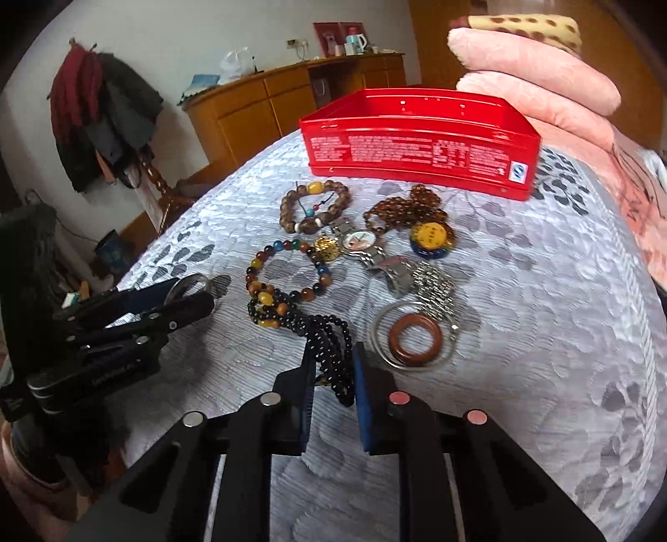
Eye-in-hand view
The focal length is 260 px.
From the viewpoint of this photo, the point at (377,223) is 19.9 cm away.
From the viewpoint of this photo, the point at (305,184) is 27.1 cm away.
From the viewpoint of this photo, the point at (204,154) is 158.1 cm away.
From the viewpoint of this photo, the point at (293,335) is 14.8 cm away.
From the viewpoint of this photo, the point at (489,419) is 6.2 cm away.
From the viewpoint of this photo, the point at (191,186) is 138.2 cm away.
